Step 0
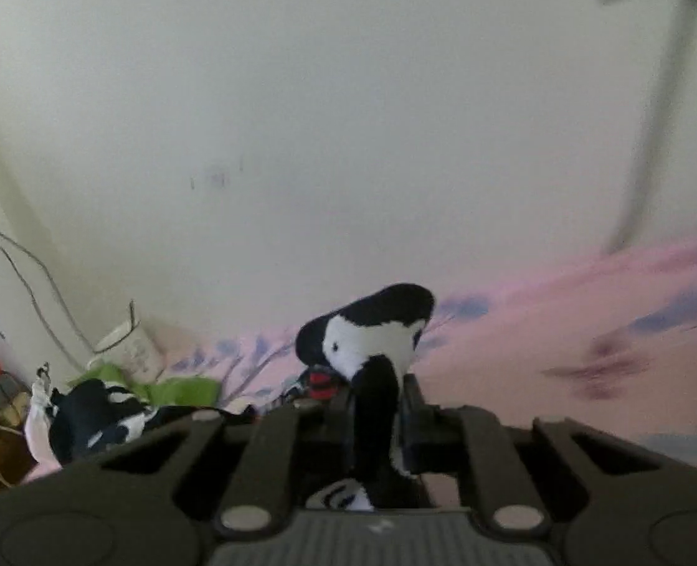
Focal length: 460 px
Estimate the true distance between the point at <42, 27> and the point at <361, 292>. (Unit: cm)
approximately 51.4 cm

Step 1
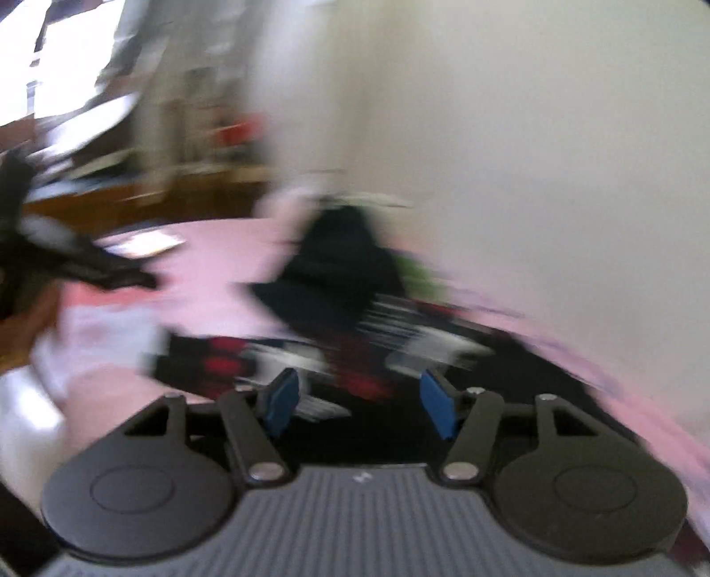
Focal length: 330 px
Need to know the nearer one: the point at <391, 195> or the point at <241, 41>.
the point at <391, 195>

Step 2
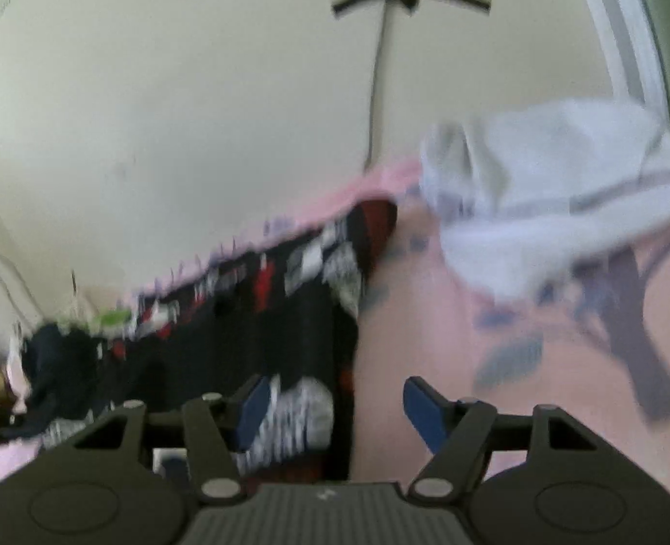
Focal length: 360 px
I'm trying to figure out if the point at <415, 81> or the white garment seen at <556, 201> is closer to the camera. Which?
the white garment seen at <556, 201>

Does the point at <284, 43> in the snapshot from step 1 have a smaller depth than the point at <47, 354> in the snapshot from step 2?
no

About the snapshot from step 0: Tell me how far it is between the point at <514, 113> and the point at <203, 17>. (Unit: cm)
approximately 27.6 cm

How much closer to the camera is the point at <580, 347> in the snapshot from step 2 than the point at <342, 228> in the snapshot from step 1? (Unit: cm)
26.5 cm

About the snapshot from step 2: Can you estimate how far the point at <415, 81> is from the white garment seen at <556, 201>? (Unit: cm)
approximately 28.7 cm

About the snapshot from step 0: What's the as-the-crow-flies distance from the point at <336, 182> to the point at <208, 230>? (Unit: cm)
approximately 17.2 cm

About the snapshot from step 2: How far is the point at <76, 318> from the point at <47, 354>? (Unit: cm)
approximately 26.1 cm

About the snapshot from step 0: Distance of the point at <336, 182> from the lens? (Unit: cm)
approximately 38.4 cm

